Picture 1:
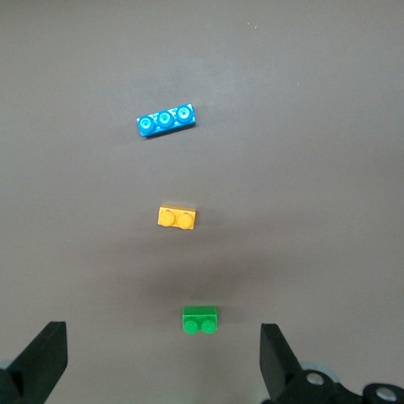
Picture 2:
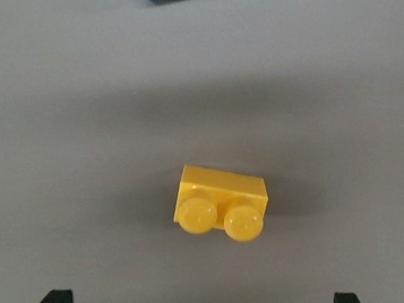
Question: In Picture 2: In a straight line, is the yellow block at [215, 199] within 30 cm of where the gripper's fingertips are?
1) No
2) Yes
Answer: 2

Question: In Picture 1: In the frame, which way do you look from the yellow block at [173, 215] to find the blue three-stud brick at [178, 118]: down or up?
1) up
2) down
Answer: 1

